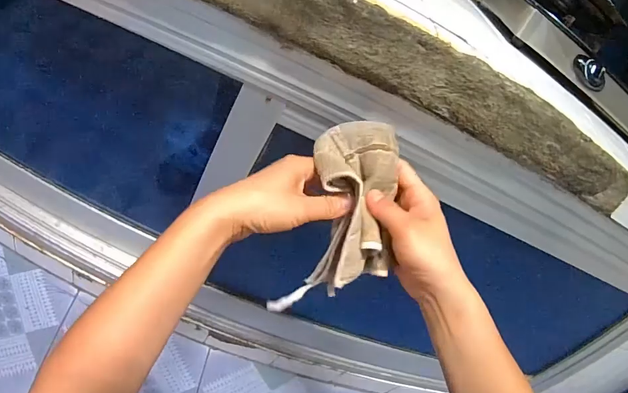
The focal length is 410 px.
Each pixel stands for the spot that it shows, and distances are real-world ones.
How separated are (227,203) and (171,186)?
1.248 ft

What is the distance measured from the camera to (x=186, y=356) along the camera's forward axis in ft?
2.590

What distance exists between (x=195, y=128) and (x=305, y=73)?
243mm

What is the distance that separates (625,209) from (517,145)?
0.258m

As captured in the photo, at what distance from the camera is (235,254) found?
0.699m

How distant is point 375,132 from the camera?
362 millimetres

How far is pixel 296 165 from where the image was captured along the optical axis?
0.356 meters

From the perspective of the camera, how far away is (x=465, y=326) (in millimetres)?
330

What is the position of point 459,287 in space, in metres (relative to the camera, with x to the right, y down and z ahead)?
(0.124, 0.080, 0.333)

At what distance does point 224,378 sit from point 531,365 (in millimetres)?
750

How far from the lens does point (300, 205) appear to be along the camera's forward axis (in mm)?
340

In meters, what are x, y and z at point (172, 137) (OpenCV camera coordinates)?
(-0.219, -0.088, 0.603)

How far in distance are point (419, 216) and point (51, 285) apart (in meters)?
0.760

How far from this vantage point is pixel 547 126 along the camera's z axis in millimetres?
399

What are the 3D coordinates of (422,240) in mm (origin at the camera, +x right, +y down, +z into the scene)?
(92, 38, 338)

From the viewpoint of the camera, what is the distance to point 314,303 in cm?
76.2

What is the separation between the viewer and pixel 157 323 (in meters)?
0.277

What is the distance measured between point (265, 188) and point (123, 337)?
16.3 centimetres
